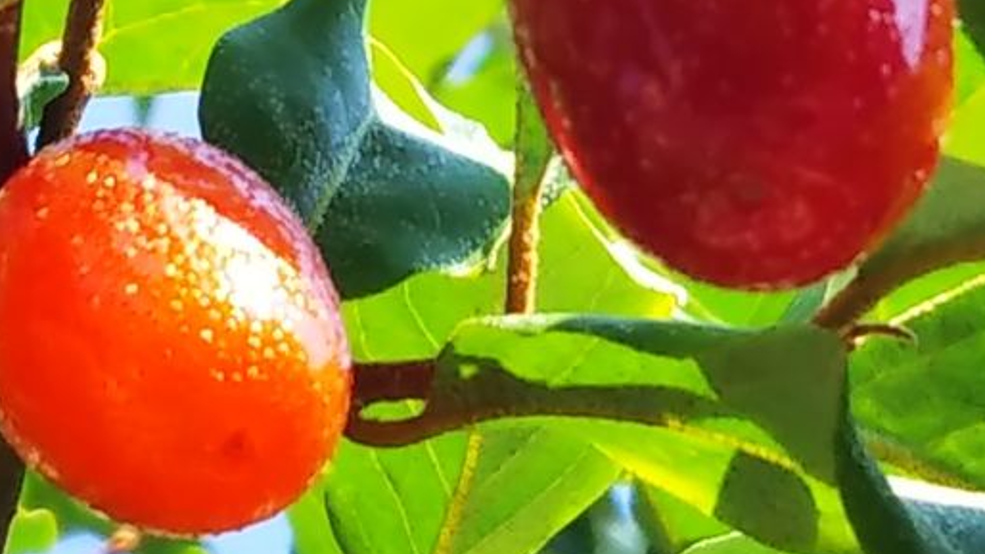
Prompt: Looking at this photo, what's the depth of the orange fruit at column 158, row 334? Answer in a sentence.
Response: Its depth is about 139 mm.

Prompt: How far should the jaws open to grab the orange fruit at column 158, row 334? Tell me briefly.
Response: Something like 13 mm.

Prompt: In this picture, how far from the camera is the red fruit at column 734, row 14? Answer in a sentence.
Response: That's 122 mm.

Prompt: How long would a straight line from the orange fruit at column 158, row 334 to the red fruit at column 734, row 14 be? Answer in a sentence.
Response: It's about 28 mm.

